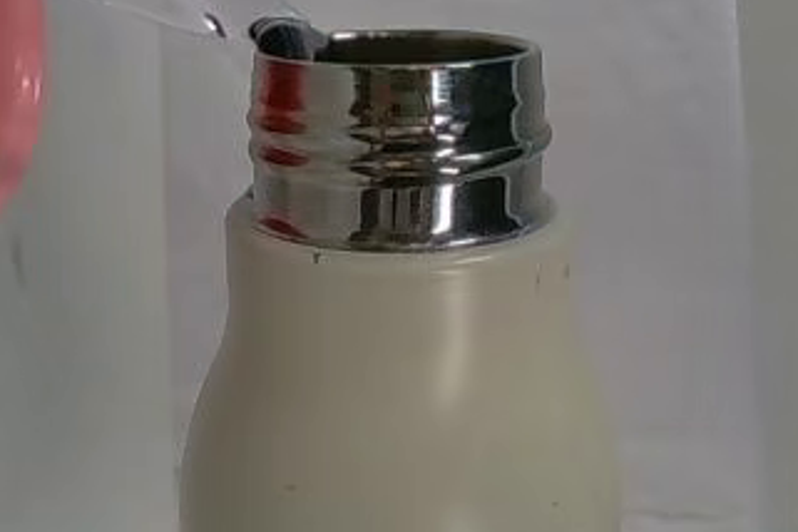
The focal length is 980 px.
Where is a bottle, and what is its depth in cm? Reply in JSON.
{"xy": [403, 505], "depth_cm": 12.9}
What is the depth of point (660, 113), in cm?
53.7
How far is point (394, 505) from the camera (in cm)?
12.9
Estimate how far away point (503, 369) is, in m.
0.131
